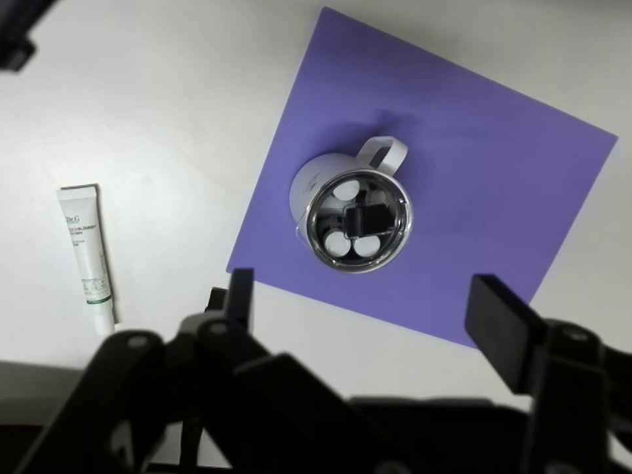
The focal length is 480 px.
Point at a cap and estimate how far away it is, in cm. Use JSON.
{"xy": [105, 321], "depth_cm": 46.8}
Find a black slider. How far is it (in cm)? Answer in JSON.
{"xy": [371, 219], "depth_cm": 38.7}
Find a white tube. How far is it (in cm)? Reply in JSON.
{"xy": [82, 249], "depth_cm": 44.4}
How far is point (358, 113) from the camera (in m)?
0.451
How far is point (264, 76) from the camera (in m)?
0.433
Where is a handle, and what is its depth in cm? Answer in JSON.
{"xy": [395, 158], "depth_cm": 38.4}
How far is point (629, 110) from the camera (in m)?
0.478
